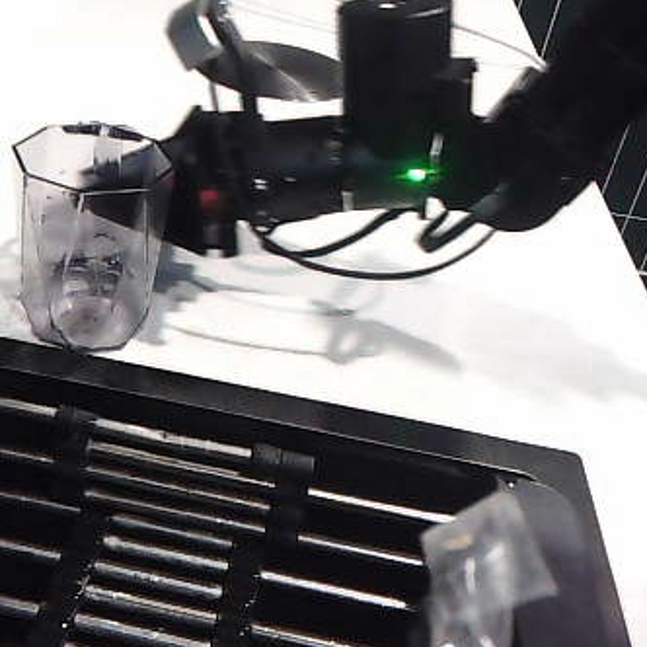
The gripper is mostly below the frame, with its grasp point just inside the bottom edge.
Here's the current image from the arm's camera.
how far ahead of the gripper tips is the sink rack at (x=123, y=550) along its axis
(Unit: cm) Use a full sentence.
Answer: The gripper's remaining advance to be level with the sink rack at (x=123, y=550) is 26 centimetres.
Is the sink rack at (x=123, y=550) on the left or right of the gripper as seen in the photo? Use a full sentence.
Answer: For alignment with the sink rack at (x=123, y=550), the direction of travel is left.
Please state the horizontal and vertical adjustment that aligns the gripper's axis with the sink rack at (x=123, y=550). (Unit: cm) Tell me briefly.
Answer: Shift 5 centimetres left and 25 centimetres down.
